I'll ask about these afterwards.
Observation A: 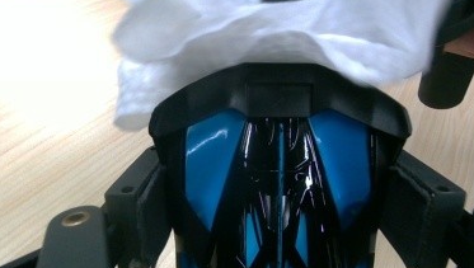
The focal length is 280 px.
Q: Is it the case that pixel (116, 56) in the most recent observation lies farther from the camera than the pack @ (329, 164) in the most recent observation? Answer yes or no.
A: Yes.
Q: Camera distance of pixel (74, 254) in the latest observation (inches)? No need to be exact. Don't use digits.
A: Two inches.
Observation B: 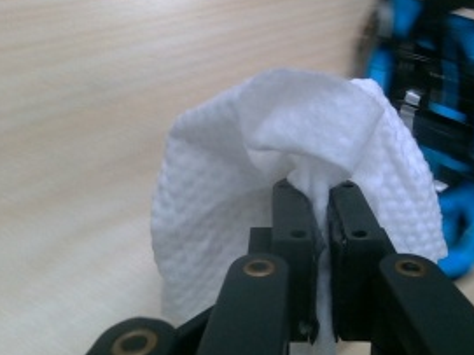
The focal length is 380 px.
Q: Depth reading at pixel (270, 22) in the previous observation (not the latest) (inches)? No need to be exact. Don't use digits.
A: Three inches.
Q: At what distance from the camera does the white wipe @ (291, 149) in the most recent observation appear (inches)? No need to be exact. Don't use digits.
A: Three inches.
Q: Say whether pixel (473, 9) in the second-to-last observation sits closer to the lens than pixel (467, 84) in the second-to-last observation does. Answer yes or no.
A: Yes.
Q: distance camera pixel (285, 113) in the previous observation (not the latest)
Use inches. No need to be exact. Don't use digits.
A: Three inches.
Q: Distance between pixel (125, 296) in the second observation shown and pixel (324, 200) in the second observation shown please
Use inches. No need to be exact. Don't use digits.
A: Three inches.
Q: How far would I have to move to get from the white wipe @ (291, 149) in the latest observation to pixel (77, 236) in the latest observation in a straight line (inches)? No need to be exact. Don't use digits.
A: Three inches.
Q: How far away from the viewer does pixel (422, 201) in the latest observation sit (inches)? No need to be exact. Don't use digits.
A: Four inches.
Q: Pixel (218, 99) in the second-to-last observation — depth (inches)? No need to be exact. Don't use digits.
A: Three inches.
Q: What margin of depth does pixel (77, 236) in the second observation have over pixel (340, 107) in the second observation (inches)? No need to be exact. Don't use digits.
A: Two inches.
